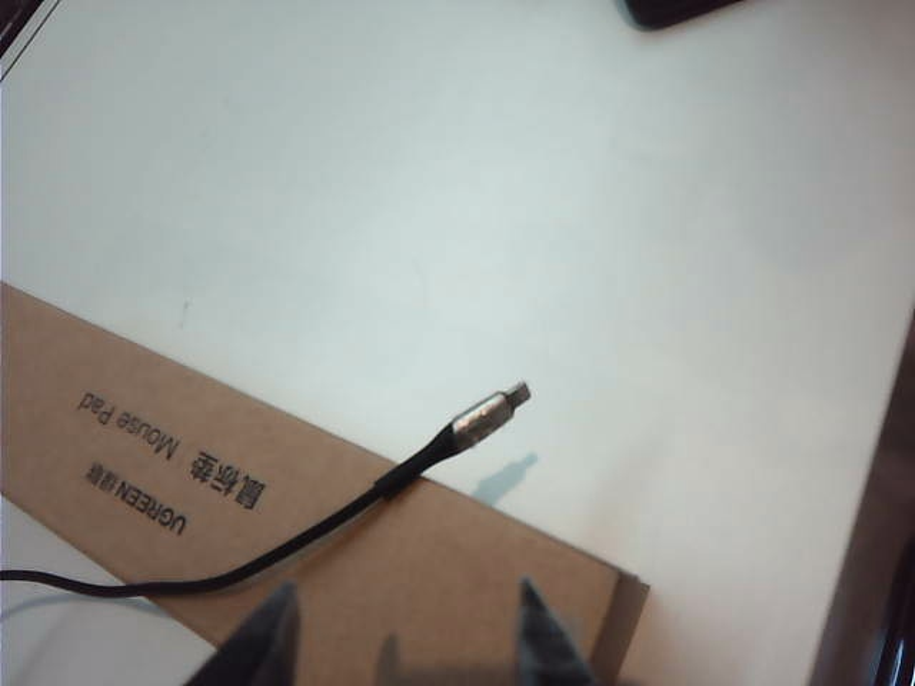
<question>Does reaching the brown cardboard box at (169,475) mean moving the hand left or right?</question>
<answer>Left</answer>
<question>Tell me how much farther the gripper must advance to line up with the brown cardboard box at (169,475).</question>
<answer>Approx. 3.7in</answer>
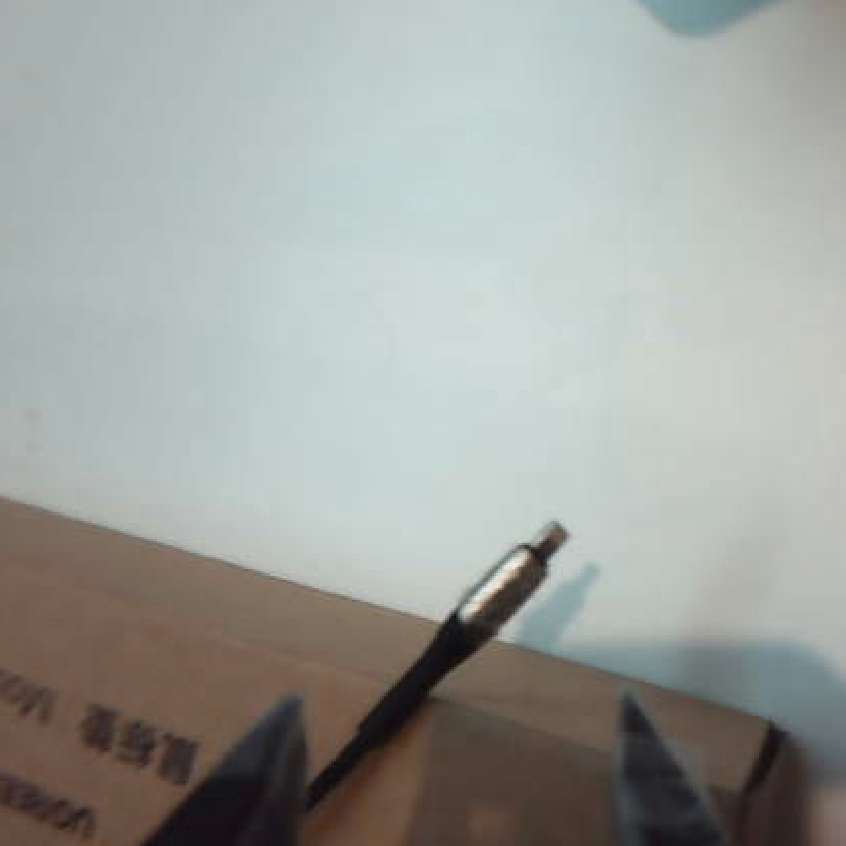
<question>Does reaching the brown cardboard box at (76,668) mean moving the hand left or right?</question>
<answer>Left</answer>
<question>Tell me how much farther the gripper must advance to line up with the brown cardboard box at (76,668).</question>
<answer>Approx. 2.9in</answer>
